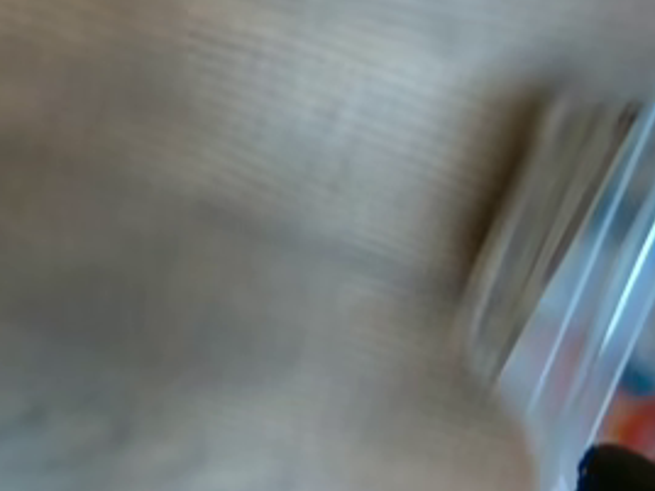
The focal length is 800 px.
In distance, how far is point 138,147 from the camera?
0.884 ft

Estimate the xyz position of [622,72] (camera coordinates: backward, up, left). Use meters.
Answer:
(-0.293, 0.061, -0.101)

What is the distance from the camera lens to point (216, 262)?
28.2cm

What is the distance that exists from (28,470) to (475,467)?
16.6 cm

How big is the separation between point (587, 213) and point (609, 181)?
0.42 inches

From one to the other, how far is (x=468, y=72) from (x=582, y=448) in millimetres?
134

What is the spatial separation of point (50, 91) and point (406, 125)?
12.5 centimetres

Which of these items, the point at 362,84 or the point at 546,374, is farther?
the point at 362,84

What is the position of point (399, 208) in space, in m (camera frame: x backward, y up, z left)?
(-0.289, 0.013, -0.024)

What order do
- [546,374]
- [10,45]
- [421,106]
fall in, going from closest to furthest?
[546,374] < [10,45] < [421,106]

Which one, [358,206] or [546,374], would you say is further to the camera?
[358,206]

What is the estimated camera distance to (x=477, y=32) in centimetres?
28.2

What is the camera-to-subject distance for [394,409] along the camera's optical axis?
11.95 inches

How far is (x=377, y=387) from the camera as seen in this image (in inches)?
11.84

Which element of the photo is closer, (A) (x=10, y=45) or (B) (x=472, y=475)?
(A) (x=10, y=45)

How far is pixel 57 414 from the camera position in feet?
0.929

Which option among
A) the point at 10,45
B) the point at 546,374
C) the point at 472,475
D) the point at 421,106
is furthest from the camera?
the point at 472,475

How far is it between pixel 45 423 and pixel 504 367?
161 millimetres

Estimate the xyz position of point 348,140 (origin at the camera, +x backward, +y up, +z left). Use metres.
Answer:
(-0.281, 0.037, -0.006)

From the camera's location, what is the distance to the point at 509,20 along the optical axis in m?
0.283

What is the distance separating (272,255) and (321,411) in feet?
0.201

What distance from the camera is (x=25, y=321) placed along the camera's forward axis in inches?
10.81

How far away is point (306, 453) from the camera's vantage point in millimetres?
302
